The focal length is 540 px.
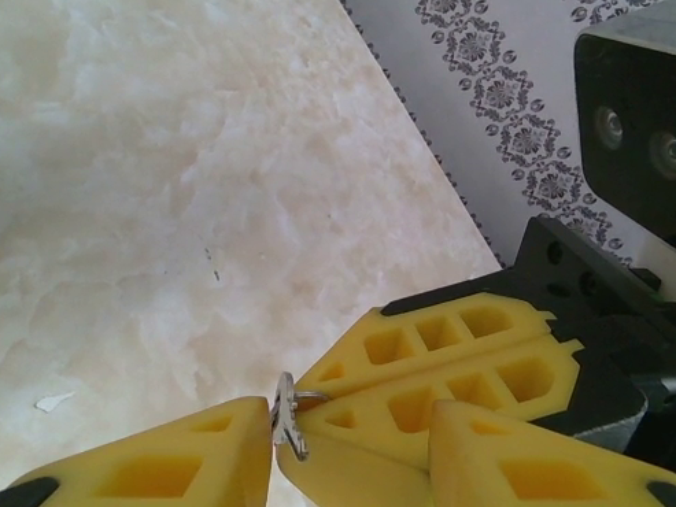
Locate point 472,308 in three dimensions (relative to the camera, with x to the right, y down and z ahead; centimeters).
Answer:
(3.2, 1.3, 12.9)

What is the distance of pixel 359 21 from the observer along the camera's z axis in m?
0.61

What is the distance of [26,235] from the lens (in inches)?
10.15

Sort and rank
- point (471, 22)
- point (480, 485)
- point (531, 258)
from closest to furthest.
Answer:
point (480, 485), point (531, 258), point (471, 22)

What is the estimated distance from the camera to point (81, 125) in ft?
0.97

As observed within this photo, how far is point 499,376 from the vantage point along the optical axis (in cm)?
11.2

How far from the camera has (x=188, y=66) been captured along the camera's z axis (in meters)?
0.37

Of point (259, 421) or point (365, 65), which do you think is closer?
point (259, 421)

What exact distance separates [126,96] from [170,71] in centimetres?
4.4

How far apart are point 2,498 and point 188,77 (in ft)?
1.12

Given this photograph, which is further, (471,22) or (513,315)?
(471,22)

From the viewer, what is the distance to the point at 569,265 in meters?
0.14

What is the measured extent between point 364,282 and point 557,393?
1.048 feet

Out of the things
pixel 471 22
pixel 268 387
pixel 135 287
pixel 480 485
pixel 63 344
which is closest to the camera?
pixel 480 485

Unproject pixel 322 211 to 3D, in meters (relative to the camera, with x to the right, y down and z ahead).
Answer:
(-0.011, -0.032, 0.415)

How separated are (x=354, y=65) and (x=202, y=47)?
0.18 m

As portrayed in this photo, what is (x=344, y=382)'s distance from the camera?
0.383 feet

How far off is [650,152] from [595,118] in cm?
1.7

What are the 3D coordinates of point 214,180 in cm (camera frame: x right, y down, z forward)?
(-8.0, -4.8, 35.0)

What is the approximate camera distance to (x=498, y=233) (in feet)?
2.12

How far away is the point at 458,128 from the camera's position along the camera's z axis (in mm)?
613

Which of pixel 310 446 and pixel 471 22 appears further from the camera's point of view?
pixel 471 22

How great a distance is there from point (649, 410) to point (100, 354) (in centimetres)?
23.9
